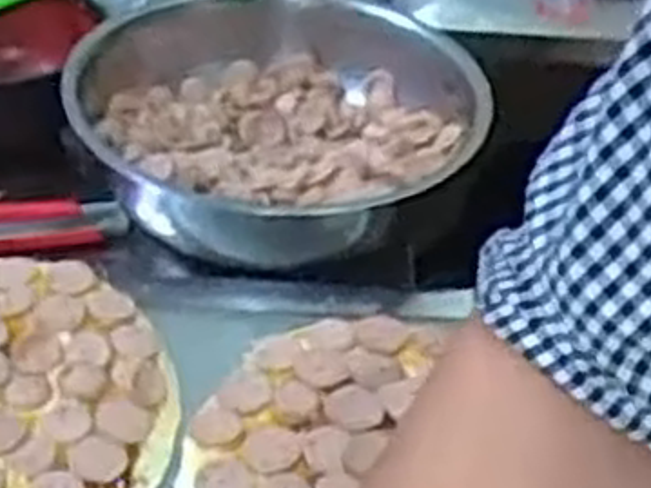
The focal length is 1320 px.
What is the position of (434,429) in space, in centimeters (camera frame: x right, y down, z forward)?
(3.1, 5.3, 37.9)

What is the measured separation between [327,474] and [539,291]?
0.262m

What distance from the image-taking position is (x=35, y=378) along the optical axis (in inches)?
24.72

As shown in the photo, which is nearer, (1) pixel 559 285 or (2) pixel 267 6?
(1) pixel 559 285

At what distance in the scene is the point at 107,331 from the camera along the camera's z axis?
2.135 feet

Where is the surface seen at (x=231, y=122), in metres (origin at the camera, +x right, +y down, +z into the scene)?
(-0.065, -0.083, 0.910)

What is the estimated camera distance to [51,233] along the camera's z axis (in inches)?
32.33

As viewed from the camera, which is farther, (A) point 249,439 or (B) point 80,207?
(B) point 80,207

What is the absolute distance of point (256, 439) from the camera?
1.992 feet

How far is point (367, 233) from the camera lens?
0.780 m

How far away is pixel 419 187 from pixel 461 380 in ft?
1.342

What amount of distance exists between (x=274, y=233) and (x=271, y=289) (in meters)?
0.041

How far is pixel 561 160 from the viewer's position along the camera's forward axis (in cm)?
36.6

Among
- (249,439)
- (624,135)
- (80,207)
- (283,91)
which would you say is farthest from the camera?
(283,91)

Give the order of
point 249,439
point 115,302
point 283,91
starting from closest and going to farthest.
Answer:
point 249,439 → point 115,302 → point 283,91

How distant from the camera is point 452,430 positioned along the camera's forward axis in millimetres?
376

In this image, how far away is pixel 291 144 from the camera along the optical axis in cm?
90.1

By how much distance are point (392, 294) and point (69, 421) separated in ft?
0.788

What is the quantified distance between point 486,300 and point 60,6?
24.61 inches

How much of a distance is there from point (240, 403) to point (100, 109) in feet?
1.110

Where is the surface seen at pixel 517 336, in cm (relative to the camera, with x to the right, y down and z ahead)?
(5.3, 2.6, 36.9)

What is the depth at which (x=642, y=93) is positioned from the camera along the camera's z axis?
323mm

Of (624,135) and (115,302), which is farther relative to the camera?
(115,302)
